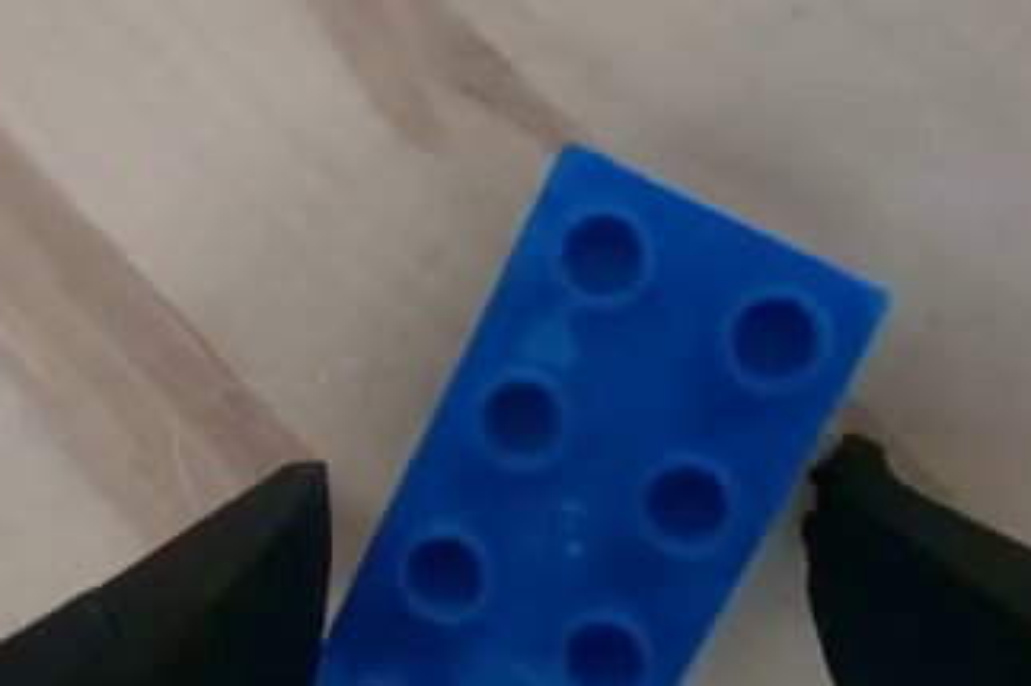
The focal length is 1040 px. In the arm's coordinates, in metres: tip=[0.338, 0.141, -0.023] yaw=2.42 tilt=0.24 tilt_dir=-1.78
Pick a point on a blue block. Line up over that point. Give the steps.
Blue block: at (662, 355)
Spot straight below the gripper: (568, 504)
Offset right in the picture ~ 0.008 m
Offset up in the picture ~ 0.019 m
Picture right, in the arm's axes = (cos(yaw), sin(yaw)) = (cos(2.42), sin(2.42)) = (-0.751, 0.661)
Picture up, in the arm's axes = (-sin(yaw), cos(yaw)) = (-0.661, -0.751)
Move = offset right * picture right + offset up * picture up = 0.008 * (-0.751, 0.661) + 0.019 * (-0.661, -0.751) = (-0.019, -0.009) m
New position = tip + move = (0.338, 0.141) + (-0.019, -0.009) = (0.319, 0.132) m
Distance to move = sqrt((-0.019)**2 + (-0.009)**2) = 0.021 m
Already lined up (within 0.02 m)? 0.021 >= 0.02, so no
